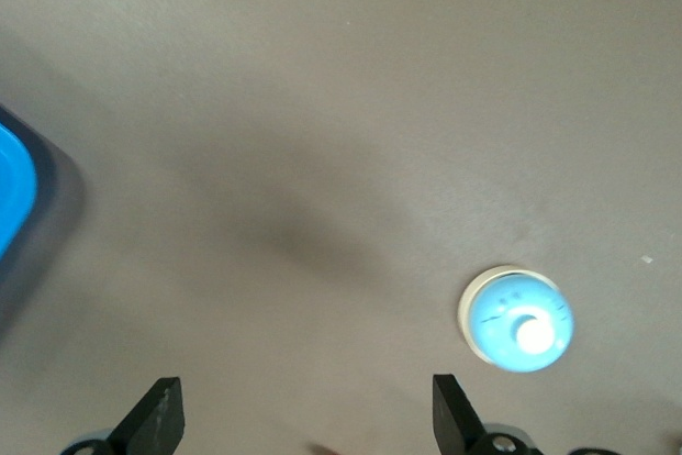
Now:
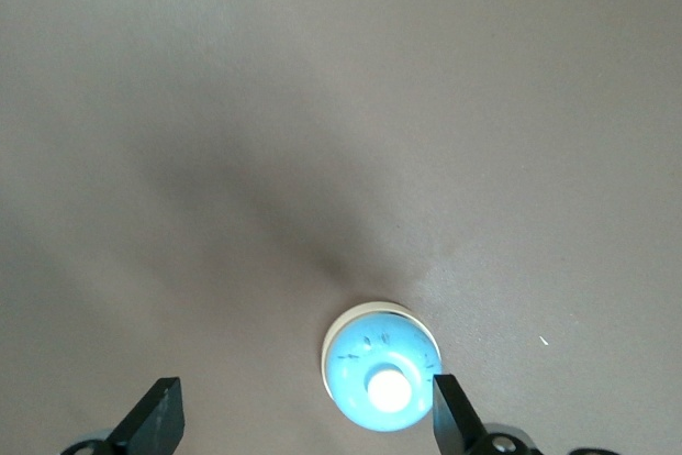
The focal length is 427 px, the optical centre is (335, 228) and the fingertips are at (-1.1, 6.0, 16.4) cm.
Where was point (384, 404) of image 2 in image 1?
[533, 348]
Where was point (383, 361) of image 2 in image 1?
[521, 314]
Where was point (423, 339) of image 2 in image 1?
[546, 287]
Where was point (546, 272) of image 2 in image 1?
[632, 200]
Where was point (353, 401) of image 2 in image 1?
[504, 352]
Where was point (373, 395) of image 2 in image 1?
[522, 342]
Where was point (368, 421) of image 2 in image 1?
[521, 365]
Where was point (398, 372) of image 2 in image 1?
[536, 319]
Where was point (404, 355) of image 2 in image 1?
[536, 305]
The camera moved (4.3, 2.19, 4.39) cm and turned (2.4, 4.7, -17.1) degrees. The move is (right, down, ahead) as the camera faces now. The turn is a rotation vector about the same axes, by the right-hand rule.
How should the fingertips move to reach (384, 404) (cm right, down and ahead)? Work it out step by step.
Match in image 1: (533, 348)
Lens distortion: small
Corrected for the turn = (533, 348) rotated by (-2.4, -4.7, 17.1) degrees = (450, 411)
Disparity in x = 450 − 384 = 66 px
Pixels from centre = 450 − 335 = 115 px
Depth = (focal length × move right − pixels from centre × move ahead) ÷ disparity = (427 × 4.3 − 115 × 4.39) ÷ 66 = (1836.1 − 504.85) ÷ 66 = 1331.25 ÷ 66 = 20.2 cm
Right of the camera = (x − centre x) × depth ÷ focal length = (384 − 335) × 20.2 ÷ 427 = 2.3 cm
Down from the camera = (y − centre y) × depth ÷ focal length = (404 − 228) × 20.2 ÷ 427 = 8.3 cm
From the fingertips = (right, down, depth) − fingertips = (2.3, 8.3, 20.2) − (-1.1, 6.0, 16.4) = (3.4, 2.3, 3.8) cm
Between the fingers? no
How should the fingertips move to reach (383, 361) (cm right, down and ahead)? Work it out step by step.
Match in image 1: (521, 314)
Lens distortion: small
Corrected for the turn = (521, 314) rotated by (-2.4, -4.7, 17.1) degrees = (448, 375)
Disparity in x = 448 − 383 = 65 px
Pixels from centre = 448 − 335 = 113 px
Depth = (focal length × move right − pixels from centre × move ahead) ÷ disparity = (427 × 4.3 − 113 × 4.39) ÷ 65 = (1836.1 − 496.07) ÷ 65 = 1340.03 ÷ 65 = 20.6 cm
Right of the camera = (x − centre x) × depth ÷ focal length = (383 − 335) × 20.6 ÷ 427 = 2.3 cm
Down from the camera = (y − centre y) × depth ÷ focal length = (361 − 228) × 20.6 ÷ 427 = 6.4 cm
From the fingertips = (right, down, depth) − fingertips = (2.3, 6.4, 20.6) − (-1.1, 6.0, 16.4) = (3.4, 0.4, 4.2) cm
Between the fingers? no
